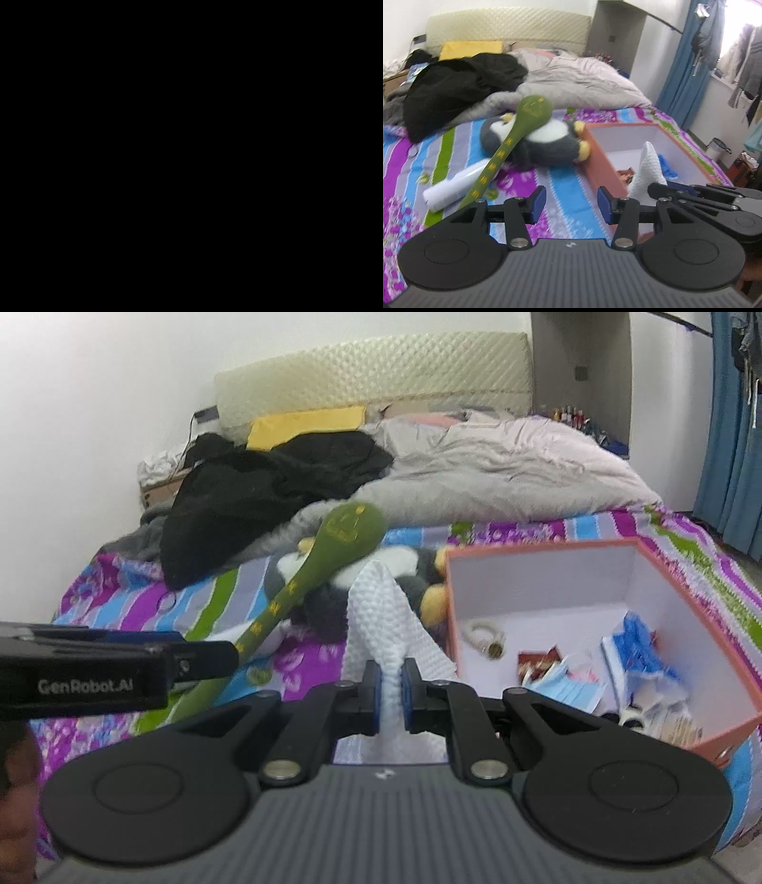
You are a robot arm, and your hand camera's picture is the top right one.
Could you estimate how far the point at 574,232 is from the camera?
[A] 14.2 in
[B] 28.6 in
[A] 14.2 in
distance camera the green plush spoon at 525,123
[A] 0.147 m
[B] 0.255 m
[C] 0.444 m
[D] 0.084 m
[C] 0.444 m
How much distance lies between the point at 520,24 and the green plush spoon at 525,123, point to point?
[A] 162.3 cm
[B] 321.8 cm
[A] 162.3 cm
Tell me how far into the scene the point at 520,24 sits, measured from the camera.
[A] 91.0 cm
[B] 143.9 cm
[B] 143.9 cm
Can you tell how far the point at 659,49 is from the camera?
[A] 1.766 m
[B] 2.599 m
[A] 1.766 m
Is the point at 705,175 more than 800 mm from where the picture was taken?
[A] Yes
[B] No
[B] No
